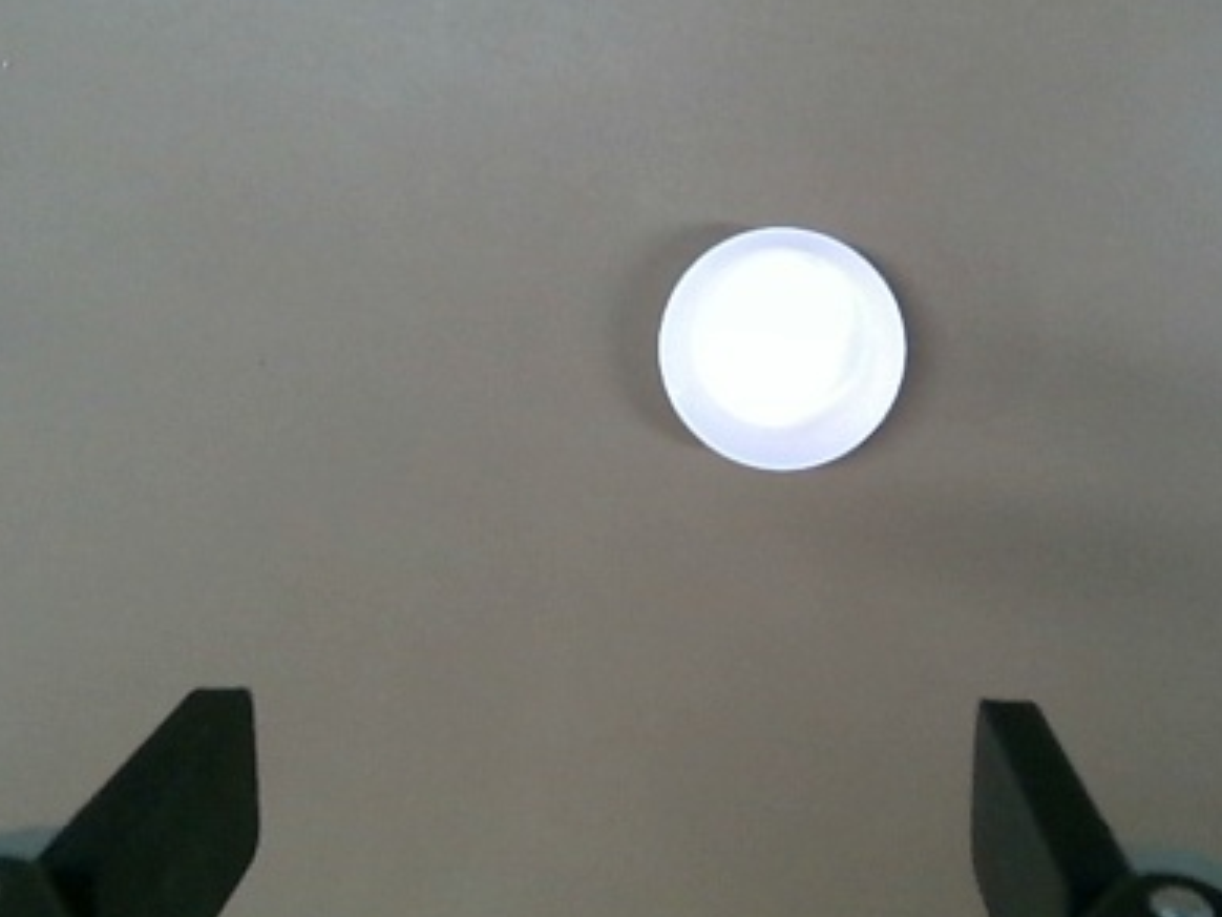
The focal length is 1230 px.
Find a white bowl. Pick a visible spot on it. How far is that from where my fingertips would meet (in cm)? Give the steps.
Where the fingertips would meet: pixel (616, 771), depth ~ 16.4 cm
White bowl: pixel (785, 341), depth ~ 63.8 cm
Forward = object depth - fingertip depth = 63.8 - 16.4 = 47.4 cm
Right of the fingertips ~ 5.9 cm
Down from the fingertips ~ -4.5 cm
Straight-line distance = sqrt(forward**2 + right**2 + down**2) = sqrt(47.4**2 + 5.9**2 + (-4.5)**2) = 48.0 cm
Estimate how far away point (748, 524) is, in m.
0.655
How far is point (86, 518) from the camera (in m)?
0.679
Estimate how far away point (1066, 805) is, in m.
0.123
